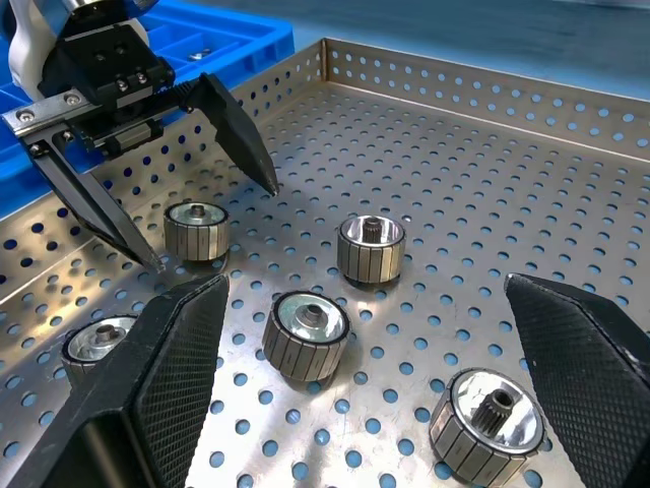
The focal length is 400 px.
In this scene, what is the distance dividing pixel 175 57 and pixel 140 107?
0.218 metres

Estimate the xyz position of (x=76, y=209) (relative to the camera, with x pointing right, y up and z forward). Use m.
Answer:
(-0.106, 0.015, 0.170)

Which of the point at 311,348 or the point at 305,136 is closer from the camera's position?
the point at 311,348

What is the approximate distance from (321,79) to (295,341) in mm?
320

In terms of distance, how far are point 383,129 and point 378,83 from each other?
0.223 ft

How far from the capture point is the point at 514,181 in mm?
286

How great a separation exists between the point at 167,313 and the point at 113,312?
165 millimetres

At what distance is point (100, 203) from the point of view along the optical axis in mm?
175

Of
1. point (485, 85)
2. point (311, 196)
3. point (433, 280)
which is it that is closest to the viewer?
point (433, 280)

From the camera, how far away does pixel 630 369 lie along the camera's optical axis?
0.062 metres

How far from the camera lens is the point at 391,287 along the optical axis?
0.220 meters

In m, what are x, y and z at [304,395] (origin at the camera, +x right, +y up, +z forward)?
(-0.008, -0.067, 0.176)

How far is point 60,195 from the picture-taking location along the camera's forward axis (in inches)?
6.70

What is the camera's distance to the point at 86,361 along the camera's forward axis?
0.156 metres

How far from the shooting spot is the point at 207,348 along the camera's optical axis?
8.5 centimetres

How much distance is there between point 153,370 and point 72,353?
125mm

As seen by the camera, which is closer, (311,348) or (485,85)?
(311,348)

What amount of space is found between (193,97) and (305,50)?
184 millimetres

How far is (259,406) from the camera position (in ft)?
0.569

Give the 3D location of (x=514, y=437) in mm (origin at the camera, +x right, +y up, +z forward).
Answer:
(66, -66, 135)

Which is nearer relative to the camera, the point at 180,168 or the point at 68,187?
the point at 68,187

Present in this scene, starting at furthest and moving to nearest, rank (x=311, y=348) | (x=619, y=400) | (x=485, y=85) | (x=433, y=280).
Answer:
(x=485, y=85) > (x=433, y=280) > (x=311, y=348) > (x=619, y=400)

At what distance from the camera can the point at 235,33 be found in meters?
0.379
